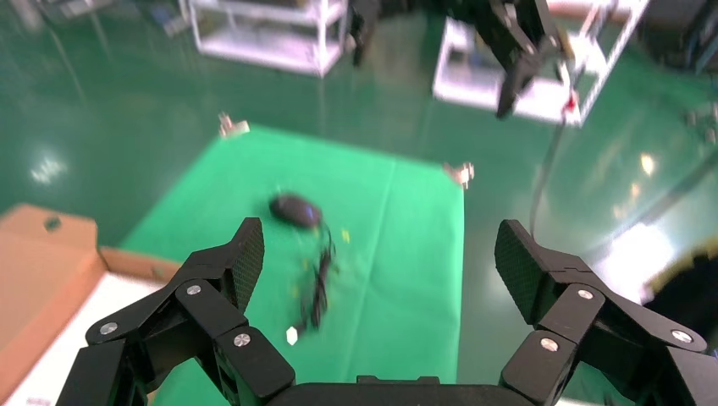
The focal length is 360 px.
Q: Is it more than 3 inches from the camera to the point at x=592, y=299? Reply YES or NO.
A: YES.
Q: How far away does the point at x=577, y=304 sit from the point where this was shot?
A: ~3.8 inches.
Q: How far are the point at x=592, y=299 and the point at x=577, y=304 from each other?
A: ~0.2 inches.
